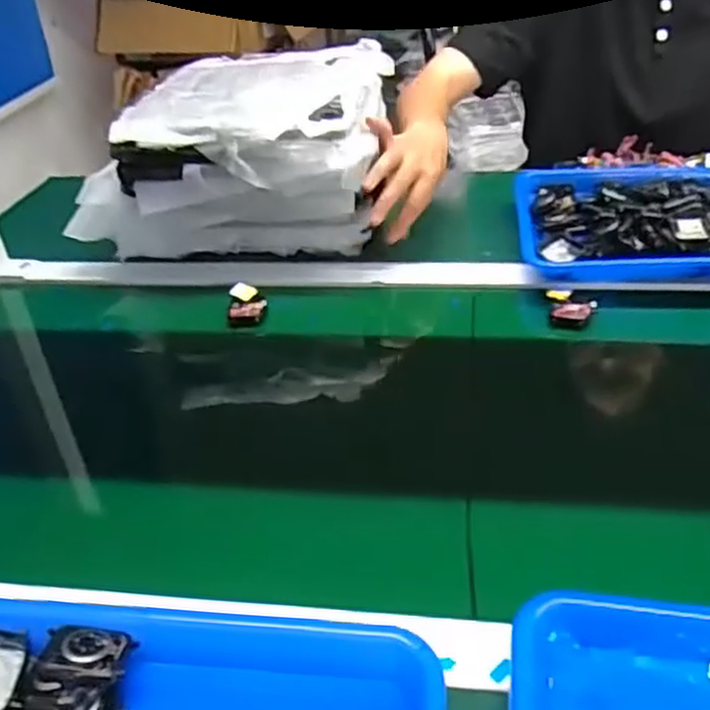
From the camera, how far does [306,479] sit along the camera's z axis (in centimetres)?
168.2

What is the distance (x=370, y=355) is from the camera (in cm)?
81.5

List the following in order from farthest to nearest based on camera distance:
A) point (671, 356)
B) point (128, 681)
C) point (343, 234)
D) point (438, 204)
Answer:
point (671, 356), point (438, 204), point (343, 234), point (128, 681)

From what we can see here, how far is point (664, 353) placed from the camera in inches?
46.76

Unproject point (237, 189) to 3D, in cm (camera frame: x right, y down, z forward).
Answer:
(-12.0, -16.9, 72.9)

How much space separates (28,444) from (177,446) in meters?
0.723

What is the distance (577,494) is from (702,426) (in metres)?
0.262

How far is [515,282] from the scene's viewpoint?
71.6 cm

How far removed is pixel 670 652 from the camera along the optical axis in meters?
0.381

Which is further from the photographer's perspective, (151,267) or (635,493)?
(635,493)

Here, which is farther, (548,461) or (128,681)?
(548,461)

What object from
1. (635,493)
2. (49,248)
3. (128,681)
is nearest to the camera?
(128,681)

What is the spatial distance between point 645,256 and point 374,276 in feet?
0.876

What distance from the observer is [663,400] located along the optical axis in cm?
123.6

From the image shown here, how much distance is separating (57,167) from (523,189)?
1436 millimetres

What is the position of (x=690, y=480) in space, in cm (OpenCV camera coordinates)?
(61.6, 22.9, 130.8)

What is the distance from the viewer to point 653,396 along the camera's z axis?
1221 mm

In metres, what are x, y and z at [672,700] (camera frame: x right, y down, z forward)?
(0.160, 0.175, 0.360)

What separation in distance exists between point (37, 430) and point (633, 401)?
0.916m

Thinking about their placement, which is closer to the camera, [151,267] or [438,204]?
[151,267]

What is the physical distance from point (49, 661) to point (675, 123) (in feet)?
3.126

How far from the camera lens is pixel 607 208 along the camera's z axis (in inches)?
29.34

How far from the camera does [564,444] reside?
1.365 m
